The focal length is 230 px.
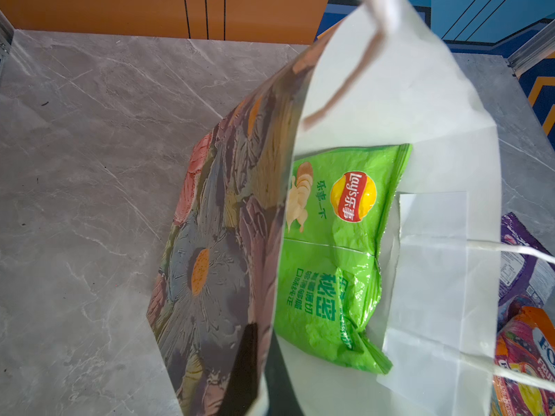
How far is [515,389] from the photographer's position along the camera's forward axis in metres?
0.35

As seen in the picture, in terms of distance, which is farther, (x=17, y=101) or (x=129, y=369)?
(x=17, y=101)

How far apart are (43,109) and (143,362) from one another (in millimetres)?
407

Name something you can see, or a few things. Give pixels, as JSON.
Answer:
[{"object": "paper bag", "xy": [439, 288]}]

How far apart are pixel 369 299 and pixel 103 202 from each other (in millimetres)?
376

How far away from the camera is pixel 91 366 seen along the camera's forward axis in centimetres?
28.1

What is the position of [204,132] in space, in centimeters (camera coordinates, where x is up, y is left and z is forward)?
(12.6, 13.3, 40.6)

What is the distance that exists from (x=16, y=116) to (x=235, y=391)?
0.53 metres

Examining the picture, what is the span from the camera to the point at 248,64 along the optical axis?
47.0cm

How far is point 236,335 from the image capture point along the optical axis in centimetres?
10.7

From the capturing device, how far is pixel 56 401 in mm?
264

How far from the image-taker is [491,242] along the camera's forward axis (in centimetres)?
19.1

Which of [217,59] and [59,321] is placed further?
[217,59]

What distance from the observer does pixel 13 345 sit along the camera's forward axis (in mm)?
268

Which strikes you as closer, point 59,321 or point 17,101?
point 59,321

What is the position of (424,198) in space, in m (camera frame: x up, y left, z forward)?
(0.008, -0.126, 0.213)

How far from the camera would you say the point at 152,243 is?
0.34 meters

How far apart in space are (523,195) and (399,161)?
517 mm
